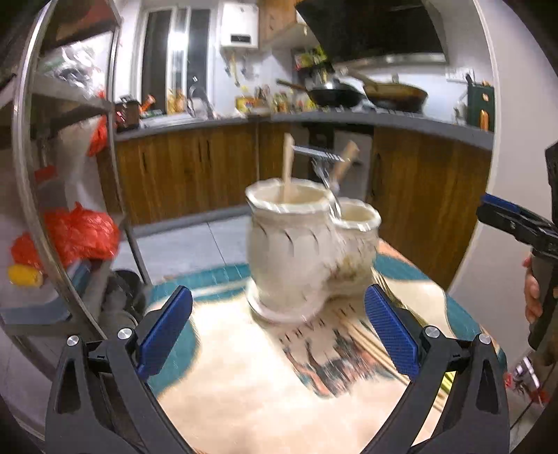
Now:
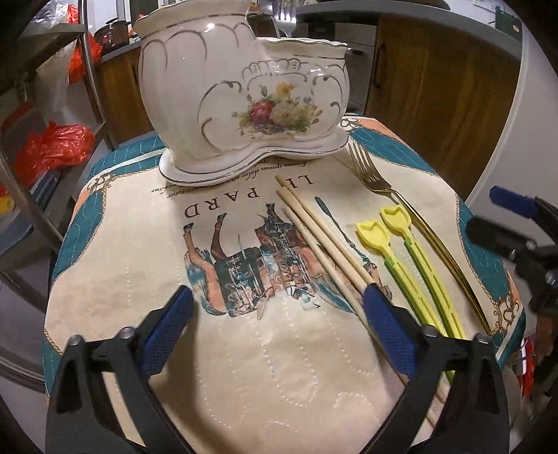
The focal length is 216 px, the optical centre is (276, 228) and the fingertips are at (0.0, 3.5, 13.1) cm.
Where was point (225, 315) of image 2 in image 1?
[331, 397]
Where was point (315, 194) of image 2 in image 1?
[359, 318]
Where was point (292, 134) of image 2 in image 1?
[346, 283]
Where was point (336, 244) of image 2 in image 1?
[378, 348]
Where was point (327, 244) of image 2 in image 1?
[374, 348]
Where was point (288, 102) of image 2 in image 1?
[348, 266]
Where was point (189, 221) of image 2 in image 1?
[286, 346]
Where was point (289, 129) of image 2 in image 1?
[346, 280]
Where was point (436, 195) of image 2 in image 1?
[430, 299]
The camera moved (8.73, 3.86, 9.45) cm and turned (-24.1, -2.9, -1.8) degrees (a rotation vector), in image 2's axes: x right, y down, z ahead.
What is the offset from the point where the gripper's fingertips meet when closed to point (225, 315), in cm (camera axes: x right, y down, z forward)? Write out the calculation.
Same point in image 1: (331, 397)
Lens distortion: too large to triangulate
Estimated depth ≈ 11.1 cm
Right of the camera ≈ -2.9 cm
Down from the camera ≈ 4.9 cm
Offset = (right, down, depth) - fingertips = (-2.9, 4.9, 11.1) - (0.0, 3.5, 13.1) = (-2.9, 1.4, -2.0) cm
If I closed now, would that point be between the fingertips? maybe
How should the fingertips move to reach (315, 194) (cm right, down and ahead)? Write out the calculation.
Same point in image 1: (359, 318)
Lens distortion: too large to triangulate
Estimated depth ≈ 17.4 cm
Right of the camera = (x - centre x) * depth / focal length = (315 - 276) * 17.4 / 216 = 3.1 cm
Down from the camera = (y - centre y) * depth / focal length = (194 - 228) * 17.4 / 216 = -2.7 cm
Offset = (right, down, depth) - fingertips = (3.1, -2.7, 17.4) - (0.0, 3.5, 13.1) = (3.1, -6.2, 4.3) cm
If I closed now, would that point be between the fingertips? no
